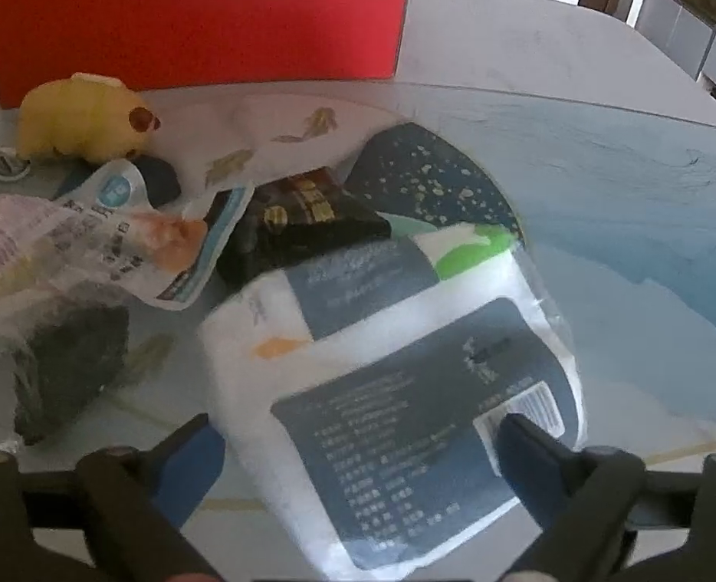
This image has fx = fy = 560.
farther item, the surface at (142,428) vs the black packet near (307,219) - The black packet near (307,219)
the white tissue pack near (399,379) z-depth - 165 millimeters
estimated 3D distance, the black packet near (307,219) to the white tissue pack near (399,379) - 89 millimeters
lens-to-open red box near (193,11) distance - 312 millimeters
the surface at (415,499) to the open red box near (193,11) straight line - 307 millimeters
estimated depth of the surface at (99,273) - 215 millimeters
